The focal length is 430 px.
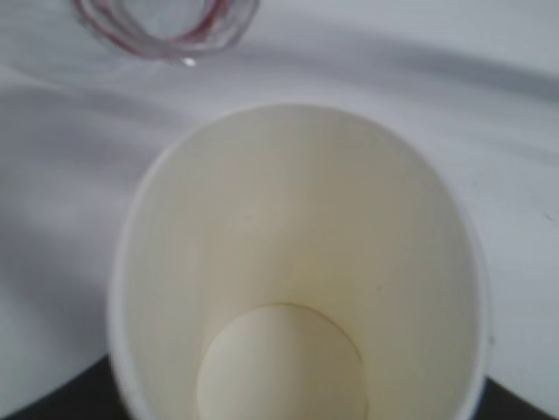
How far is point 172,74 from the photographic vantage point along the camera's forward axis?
30.8 centimetres

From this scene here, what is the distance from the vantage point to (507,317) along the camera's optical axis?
0.222m

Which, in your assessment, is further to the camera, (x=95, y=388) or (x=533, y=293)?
(x=533, y=293)

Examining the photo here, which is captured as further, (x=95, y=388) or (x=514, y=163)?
(x=514, y=163)

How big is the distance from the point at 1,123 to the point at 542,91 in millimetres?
402

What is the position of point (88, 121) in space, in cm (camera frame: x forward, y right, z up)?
(26.8, -12.0, 4.8)

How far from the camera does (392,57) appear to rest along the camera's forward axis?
36.6 centimetres

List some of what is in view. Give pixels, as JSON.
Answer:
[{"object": "cup", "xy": [297, 263]}]

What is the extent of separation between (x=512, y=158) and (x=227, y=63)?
21.5cm

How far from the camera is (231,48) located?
13.28 inches

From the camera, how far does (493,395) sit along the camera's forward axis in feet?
0.236

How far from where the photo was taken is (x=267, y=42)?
35.1 cm

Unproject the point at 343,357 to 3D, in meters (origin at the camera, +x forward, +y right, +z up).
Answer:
(0.160, 0.023, -0.059)

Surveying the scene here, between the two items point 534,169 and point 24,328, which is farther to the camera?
point 534,169

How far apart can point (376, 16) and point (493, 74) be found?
0.118 metres

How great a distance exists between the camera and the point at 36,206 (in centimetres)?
22.3

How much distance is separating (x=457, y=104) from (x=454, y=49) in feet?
0.273

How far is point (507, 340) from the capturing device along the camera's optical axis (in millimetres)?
215
